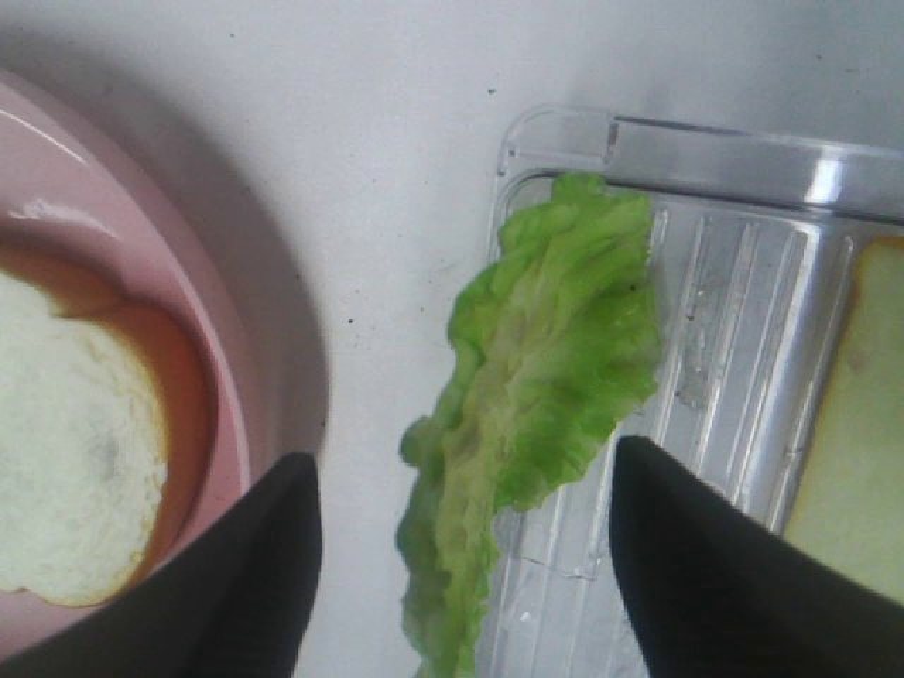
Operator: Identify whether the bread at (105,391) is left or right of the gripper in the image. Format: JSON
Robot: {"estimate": "left"}
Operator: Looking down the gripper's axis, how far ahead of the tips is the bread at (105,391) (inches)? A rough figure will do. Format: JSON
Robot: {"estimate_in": 3}
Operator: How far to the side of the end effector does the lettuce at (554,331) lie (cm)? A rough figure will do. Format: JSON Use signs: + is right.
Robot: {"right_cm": 3}
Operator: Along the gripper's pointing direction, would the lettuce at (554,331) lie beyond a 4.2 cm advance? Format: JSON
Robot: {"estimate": true}
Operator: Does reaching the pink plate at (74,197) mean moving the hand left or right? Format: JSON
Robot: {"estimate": "left"}
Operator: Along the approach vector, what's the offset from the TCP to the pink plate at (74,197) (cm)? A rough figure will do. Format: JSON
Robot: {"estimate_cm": 9}
